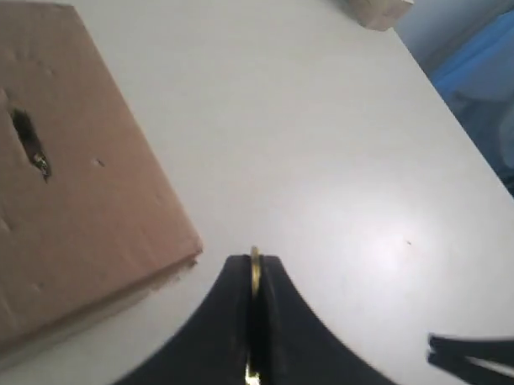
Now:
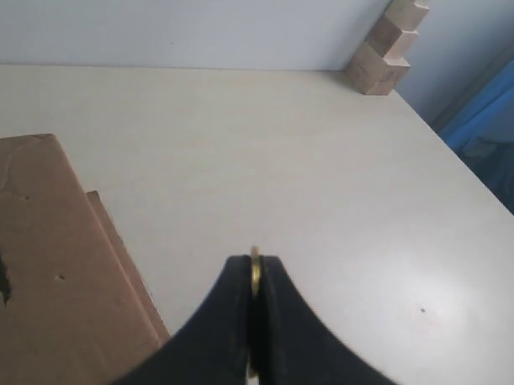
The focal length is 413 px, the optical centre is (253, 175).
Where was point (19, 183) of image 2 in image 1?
[44, 55]
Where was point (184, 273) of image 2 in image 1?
[193, 182]
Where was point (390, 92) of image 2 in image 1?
[388, 29]
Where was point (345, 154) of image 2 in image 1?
[345, 85]
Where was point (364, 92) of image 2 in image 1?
[364, 25]
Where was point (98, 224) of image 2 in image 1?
[130, 112]
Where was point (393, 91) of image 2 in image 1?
[391, 28]
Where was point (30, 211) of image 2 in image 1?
[59, 87]
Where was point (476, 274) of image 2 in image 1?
[452, 213]
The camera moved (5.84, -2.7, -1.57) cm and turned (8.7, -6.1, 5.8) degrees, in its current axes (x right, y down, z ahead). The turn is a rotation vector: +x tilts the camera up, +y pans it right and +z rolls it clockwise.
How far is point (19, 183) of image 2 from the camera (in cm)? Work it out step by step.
Match in image 1: (44, 55)
Lens distortion: small
With the camera's turn undone = (44, 55) rotated by (-8.7, 6.1, -5.8) degrees = (94, 142)
Shift in x = 94 - 19 = 75 px
Pixels from centre = 94 - 253 = -159 px
Depth = (focal length * move right - pixels from centre * move ahead) / shift = (413 * 5.84 - (-159) * (-1.57)) / 75 = (2411.92 - 249.63) / 75 = 2162.29 / 75 = 28.8 cm
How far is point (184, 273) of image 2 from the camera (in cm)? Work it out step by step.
Match in image 1: (193, 182)
Lens distortion: small
With the camera's turn undone = (193, 182) rotated by (-8.7, 6.1, -5.8) degrees = (241, 249)
Shift in x = 241 - 184 = 57 px
Pixels from centre = 241 - 253 = -12 px
Depth = (focal length * move right - pixels from centre * move ahead) / shift = (413 * 5.84 - (-12) * (-1.57)) / 57 = (2411.92 - 18.84) / 57 = 2393.08 / 57 = 42.0 cm
